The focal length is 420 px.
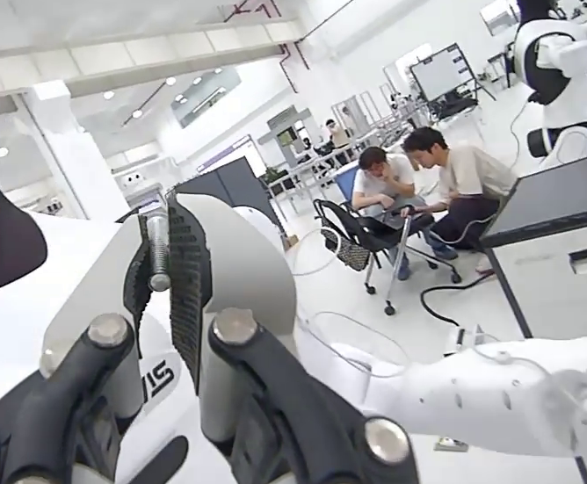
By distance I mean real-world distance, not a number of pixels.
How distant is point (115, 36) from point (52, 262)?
6.663m

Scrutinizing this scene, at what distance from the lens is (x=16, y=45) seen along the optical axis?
14.475 feet

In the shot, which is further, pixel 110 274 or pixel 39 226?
pixel 39 226

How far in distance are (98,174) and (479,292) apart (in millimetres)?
4062

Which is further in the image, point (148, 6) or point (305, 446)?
point (148, 6)

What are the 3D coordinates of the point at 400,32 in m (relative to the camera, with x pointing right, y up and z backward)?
(1.689, 3.397, -7.168)

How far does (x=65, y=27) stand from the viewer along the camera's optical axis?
16.421 feet

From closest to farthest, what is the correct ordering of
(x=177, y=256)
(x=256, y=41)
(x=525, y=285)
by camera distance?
(x=177, y=256)
(x=525, y=285)
(x=256, y=41)

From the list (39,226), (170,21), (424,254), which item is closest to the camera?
(39,226)

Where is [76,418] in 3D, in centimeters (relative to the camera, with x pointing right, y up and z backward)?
(-3.7, -3.1, -6.7)

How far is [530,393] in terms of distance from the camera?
444mm

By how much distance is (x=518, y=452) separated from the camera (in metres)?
0.476

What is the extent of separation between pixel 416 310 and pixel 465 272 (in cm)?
43.3

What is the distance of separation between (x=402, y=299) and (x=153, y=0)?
5.387 meters

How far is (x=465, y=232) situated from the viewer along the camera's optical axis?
9.526 ft

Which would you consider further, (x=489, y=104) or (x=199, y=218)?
(x=489, y=104)

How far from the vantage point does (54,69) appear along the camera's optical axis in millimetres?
4699

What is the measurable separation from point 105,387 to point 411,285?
348.6 cm

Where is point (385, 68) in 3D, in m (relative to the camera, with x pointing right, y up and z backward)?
(1.477, 2.906, -7.374)

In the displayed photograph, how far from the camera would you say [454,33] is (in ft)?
22.234

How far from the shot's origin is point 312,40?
7.961 m

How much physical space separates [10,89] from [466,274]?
487.6cm

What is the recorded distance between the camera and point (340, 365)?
554mm
